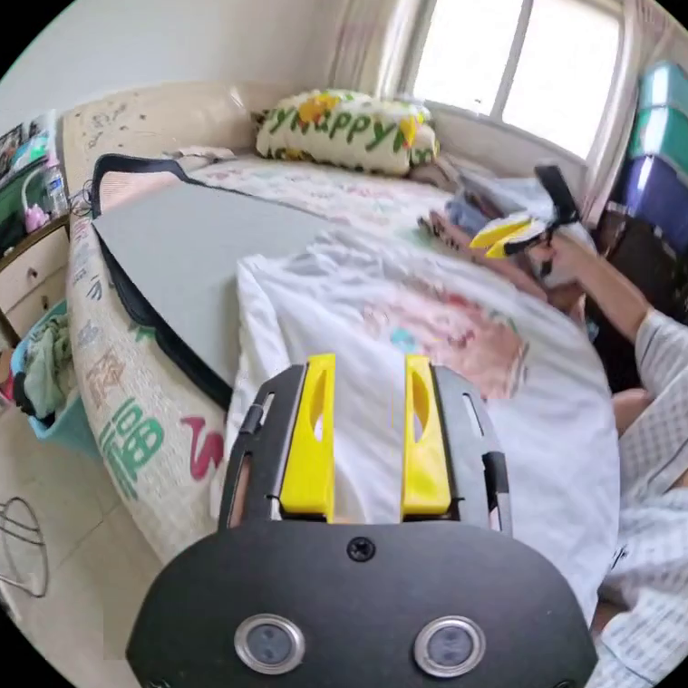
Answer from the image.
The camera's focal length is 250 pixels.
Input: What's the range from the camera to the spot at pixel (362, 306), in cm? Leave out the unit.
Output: 33.7
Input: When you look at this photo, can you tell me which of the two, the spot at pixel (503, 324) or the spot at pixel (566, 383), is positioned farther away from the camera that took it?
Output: spot at pixel (503, 324)
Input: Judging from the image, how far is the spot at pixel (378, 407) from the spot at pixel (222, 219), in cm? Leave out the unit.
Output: 57.1
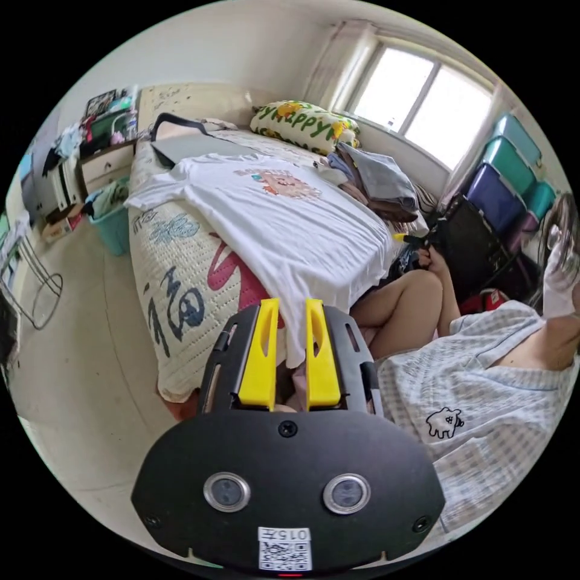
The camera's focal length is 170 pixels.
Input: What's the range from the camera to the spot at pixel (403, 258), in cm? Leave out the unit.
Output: 74.4
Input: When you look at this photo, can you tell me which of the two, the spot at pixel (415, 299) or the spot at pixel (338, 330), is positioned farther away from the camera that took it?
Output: spot at pixel (415, 299)
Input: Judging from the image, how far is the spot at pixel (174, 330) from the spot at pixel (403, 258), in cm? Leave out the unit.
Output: 93.7
